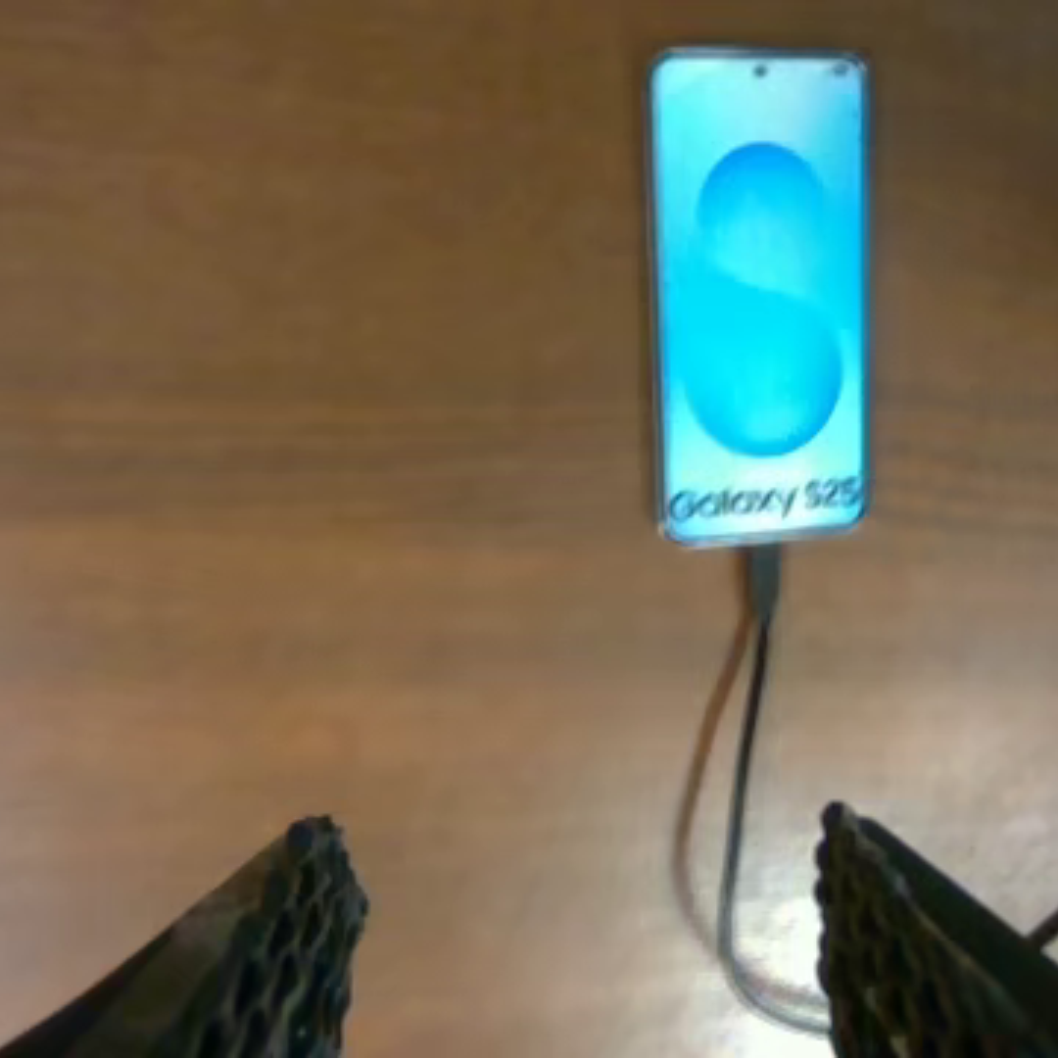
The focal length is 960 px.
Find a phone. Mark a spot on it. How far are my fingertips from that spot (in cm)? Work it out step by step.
Where the fingertips would meet: pixel (586, 868), depth ~ 9.5 cm
Phone: pixel (759, 113), depth ~ 28.2 cm
Ahead = object depth - fingertip depth = 28.2 - 9.5 = 18.7 cm
Right of the fingertips ~ 5.0 cm
Down from the fingertips ~ -15.7 cm
Distance = sqrt(ahead**2 + right**2 + down**2) = sqrt(18.7**2 + 5.0**2 + (-15.7)**2) = 24.9 cm
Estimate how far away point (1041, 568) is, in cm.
34.3
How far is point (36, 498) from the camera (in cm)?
26.0
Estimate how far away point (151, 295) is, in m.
0.258
